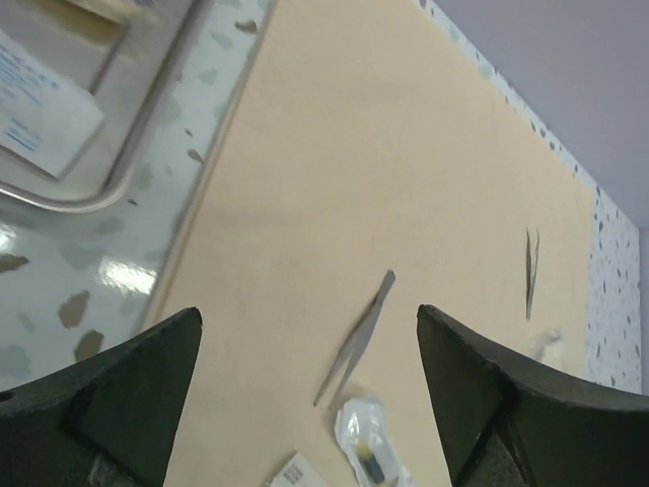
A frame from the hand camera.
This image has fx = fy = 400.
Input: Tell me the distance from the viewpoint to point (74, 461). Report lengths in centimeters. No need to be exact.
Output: 7 cm.
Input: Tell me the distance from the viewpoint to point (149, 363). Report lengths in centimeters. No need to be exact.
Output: 10 cm.
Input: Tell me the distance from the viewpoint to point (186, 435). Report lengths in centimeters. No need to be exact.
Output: 23 cm.
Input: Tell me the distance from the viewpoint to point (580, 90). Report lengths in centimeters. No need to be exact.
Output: 54 cm.
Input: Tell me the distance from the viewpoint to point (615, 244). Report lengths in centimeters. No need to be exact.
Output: 74 cm.
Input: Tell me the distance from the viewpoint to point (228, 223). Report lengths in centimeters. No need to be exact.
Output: 27 cm.
